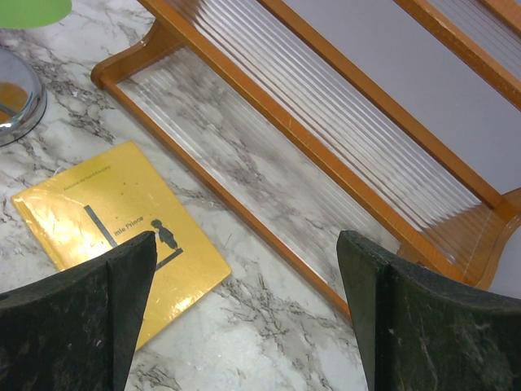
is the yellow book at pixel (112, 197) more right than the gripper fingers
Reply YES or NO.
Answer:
NO.
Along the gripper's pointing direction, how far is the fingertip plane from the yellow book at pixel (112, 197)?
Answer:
16 cm more.
